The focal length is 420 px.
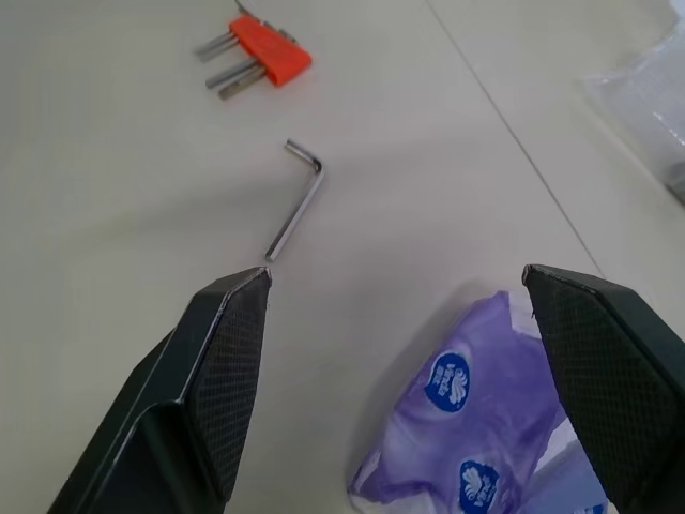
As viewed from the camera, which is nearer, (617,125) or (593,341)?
(593,341)

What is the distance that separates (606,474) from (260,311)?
72 millimetres

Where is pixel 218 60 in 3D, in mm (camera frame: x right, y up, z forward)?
(-71, 118, 252)

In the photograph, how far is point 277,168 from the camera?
237 mm

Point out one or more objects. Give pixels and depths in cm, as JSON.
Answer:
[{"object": "holder", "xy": [269, 54], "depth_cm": 26.1}, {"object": "hex key", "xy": [298, 211], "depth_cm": 23.0}]

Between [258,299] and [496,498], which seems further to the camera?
[496,498]

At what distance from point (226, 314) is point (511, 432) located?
0.171m

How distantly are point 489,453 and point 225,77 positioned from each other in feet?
0.798

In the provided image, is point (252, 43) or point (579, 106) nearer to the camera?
point (252, 43)

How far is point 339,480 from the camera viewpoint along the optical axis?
7.42 inches

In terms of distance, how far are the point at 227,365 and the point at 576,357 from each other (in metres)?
0.065

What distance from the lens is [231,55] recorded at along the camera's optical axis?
25.7 cm

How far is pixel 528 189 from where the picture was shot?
1.042 feet

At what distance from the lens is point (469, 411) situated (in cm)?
19.5

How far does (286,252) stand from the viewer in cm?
21.7

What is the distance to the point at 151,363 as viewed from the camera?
0.064 meters

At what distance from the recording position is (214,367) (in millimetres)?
67

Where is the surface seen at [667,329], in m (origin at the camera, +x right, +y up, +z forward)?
(0.052, -0.011, 0.066)
